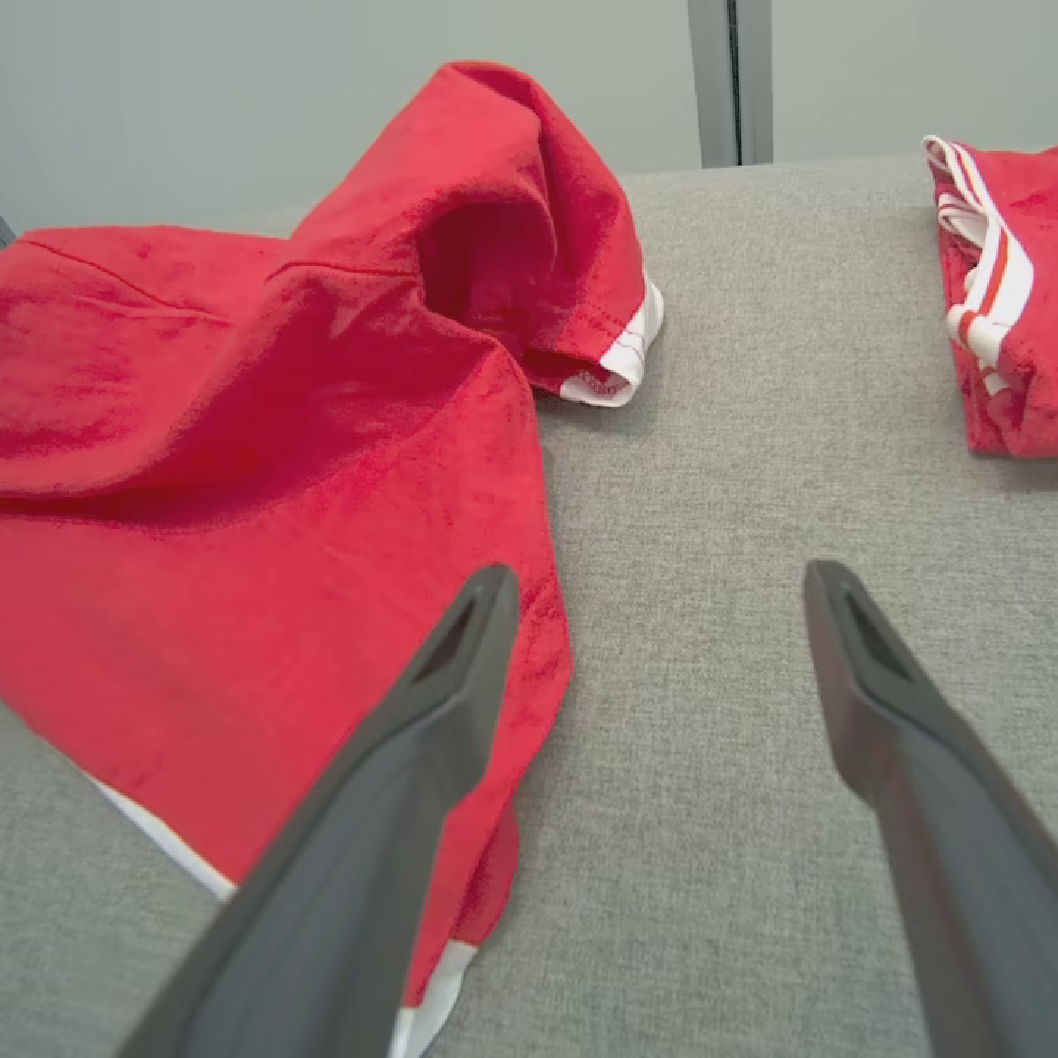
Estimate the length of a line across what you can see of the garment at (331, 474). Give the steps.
True size: about 23.1 cm
Opposite edges: (77, 763), (603, 167)
Size in the image = sqrt((603 - 77)^2 + (763 - 167)^2) = 795 px
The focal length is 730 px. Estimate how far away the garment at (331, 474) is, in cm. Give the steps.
Depth = focal length * true size / size in the image = 730 * 23.1 / 795 = 21.2 cm
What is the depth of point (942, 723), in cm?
7.9
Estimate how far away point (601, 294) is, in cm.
23.3
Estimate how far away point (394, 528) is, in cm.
21.0
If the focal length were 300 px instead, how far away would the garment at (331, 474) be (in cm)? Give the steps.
Depth = focal length * true size / size in the image = 300 * 23.1 / 795 = 8.7 cm
